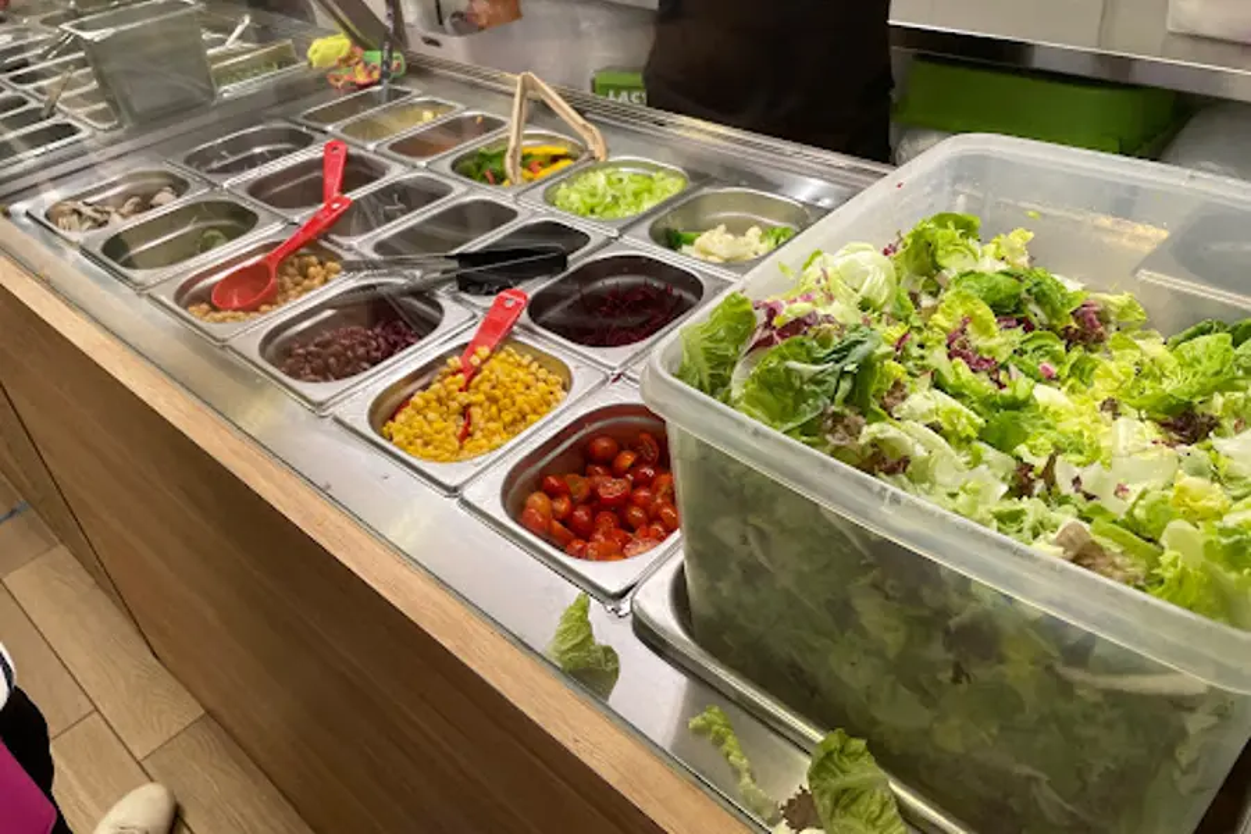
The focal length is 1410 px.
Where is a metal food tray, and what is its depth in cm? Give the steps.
Position in the image: (420, 378)
Opposite edges: (342, 423), (603, 375)
Size in the image = sqrt((603 - 342)**2 + (423 - 375)**2) = 265 px
Physical size ~ 17.8 cm
Depth = focal length * physical size / size in the image = 1410 * 17.8 / 265 = 94.7 cm
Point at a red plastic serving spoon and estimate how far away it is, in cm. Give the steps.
Position in the image: (489, 339)
Opposite edges: (460, 442), (512, 289)
Size in the image = sqrt((512 - 460)**2 + (442 - 289)**2) = 162 px
Physical size ~ 11.3 cm
Depth = focal length * physical size / size in the image = 1410 * 11.3 / 162 = 98.4 cm
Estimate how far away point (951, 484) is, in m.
0.64
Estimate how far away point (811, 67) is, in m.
1.31
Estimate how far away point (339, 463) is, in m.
0.88
